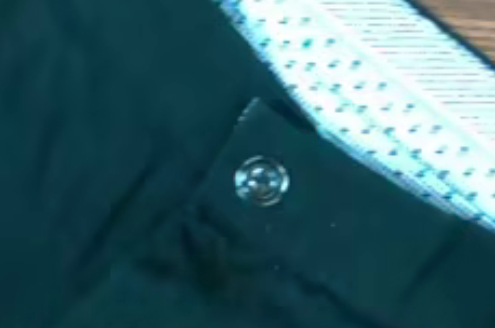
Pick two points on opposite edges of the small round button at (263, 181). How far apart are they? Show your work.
True size ≈ 1.6 cm
Edges: (237, 173), (286, 189)
Apparent size = √((286 - 237)² + (189 - 173)²) = 52 px
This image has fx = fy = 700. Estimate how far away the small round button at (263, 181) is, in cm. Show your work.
Depth = focal length · true size / apparent size = 700 · 1.6 / 52 = 21.5 cm
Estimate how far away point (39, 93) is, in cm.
23.6
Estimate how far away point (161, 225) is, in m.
0.230
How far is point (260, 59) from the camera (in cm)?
21.8
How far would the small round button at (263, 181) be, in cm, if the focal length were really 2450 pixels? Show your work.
Depth = focal length · true size / apparent size = 2450 · 1.6 / 52 = 75.4 cm
